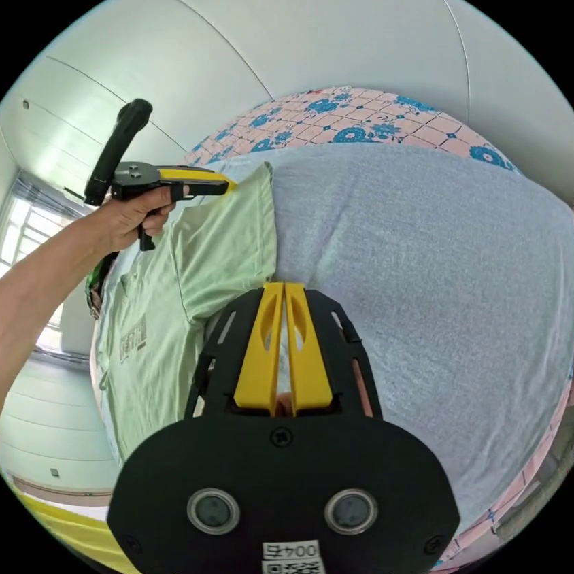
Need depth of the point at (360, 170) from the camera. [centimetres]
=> Approx. 19.7 centimetres
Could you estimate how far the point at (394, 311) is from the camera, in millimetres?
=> Approx. 143 millimetres
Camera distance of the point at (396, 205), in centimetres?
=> Approx. 16.5 centimetres
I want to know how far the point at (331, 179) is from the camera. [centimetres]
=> Approx. 21.4 centimetres
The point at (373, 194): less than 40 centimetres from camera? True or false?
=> True
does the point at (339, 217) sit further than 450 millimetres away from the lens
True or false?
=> False
